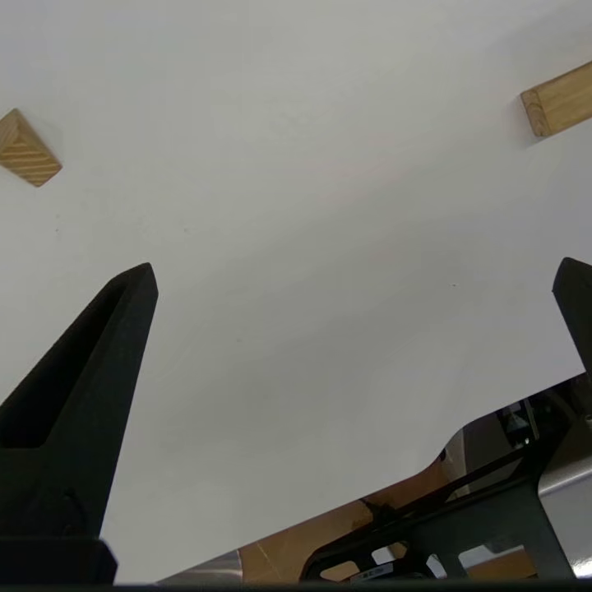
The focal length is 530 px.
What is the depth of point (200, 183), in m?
0.365
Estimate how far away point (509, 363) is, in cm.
39.2
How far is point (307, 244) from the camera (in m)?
0.374
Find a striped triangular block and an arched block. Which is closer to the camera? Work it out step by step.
Striped triangular block: at (25, 148), depth ≈ 34.5 cm
Arched block: at (585, 89), depth ≈ 30.7 cm
Comparison: 30.7 < 34.5
Answer: arched block
